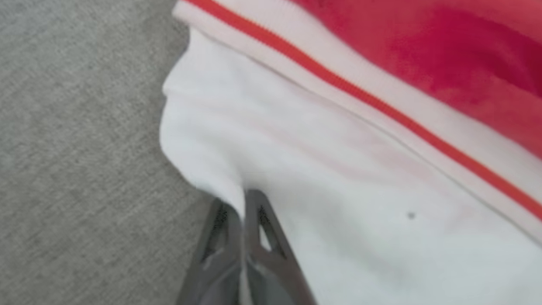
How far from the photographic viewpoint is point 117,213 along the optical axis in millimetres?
108

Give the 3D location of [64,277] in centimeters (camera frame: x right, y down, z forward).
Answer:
(-5.6, 3.4, 10.1)

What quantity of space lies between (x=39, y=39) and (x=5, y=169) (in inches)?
1.67

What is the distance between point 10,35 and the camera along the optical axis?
0.369 ft

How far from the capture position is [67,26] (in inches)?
4.63

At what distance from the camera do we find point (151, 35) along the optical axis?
4.83 inches

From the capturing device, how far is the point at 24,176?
0.104 m

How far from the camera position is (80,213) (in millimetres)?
105

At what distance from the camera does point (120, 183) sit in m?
0.110

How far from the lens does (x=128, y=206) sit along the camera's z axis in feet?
0.358

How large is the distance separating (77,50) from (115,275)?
7.0 centimetres

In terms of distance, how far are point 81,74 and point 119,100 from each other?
1.5 centimetres

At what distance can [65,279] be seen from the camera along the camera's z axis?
0.331 feet

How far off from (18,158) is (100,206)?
0.091 ft

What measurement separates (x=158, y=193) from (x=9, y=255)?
43mm

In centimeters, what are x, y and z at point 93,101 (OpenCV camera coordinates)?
(-5.5, -1.6, 11.4)

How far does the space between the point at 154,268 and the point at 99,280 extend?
15 mm

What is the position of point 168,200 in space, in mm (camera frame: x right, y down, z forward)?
(-30, 14, 112)
